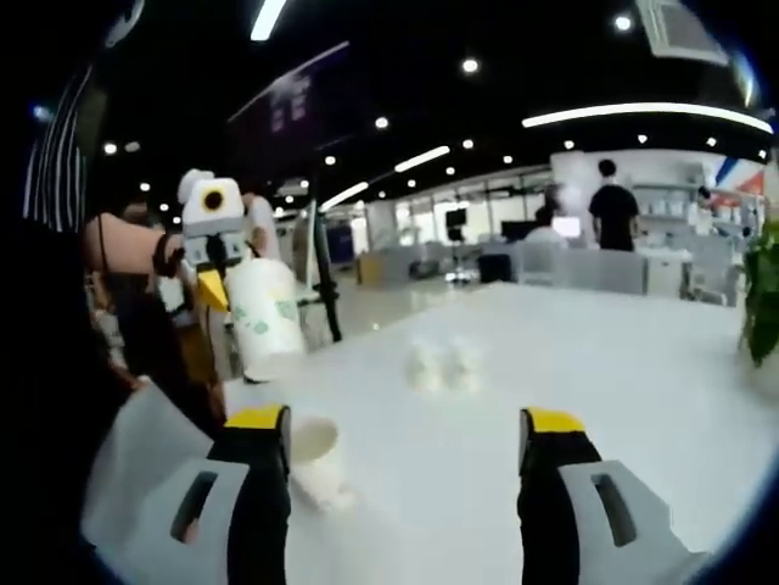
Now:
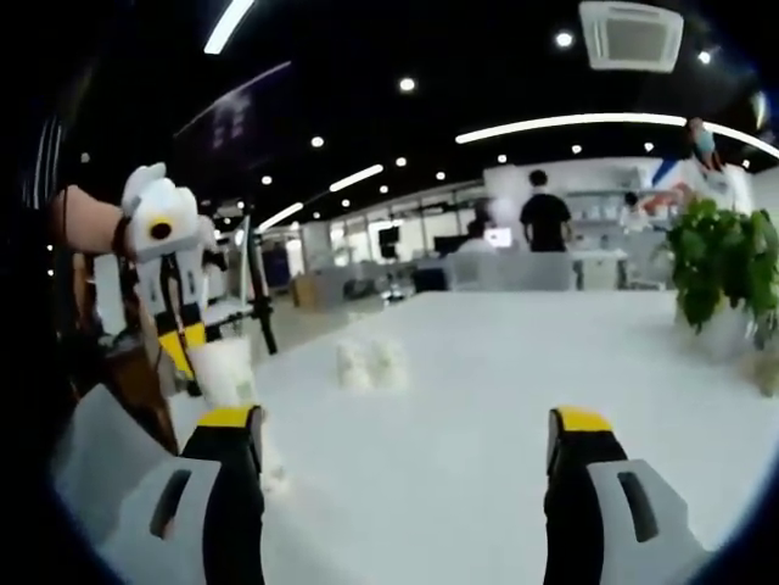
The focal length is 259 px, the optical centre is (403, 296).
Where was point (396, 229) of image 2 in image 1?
[462, 211]
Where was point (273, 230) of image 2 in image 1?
[337, 209]
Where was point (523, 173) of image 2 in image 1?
[592, 161]
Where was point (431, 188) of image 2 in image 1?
[498, 171]
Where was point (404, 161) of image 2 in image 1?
[471, 143]
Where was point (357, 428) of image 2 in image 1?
[425, 437]
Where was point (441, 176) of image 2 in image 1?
[508, 159]
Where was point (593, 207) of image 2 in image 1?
[659, 202]
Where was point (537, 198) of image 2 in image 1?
[606, 189]
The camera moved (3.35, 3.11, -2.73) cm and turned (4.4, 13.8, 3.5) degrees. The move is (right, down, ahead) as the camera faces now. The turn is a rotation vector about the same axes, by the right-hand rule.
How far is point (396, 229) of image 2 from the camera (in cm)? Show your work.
Same point in image 1: (462, 211)
Lens distortion: small
Corrected for the turn = (462, 211) rotated by (-4.4, -13.8, -3.5) degrees = (394, 233)
Parallax in y = 233 - 229 = 4 px, too small to triangulate
Depth by eye: about 485.7 cm
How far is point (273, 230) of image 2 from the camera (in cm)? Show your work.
Same point in image 1: (337, 209)
Lens distortion: too large to triangulate
Depth by eye: about 528.8 cm
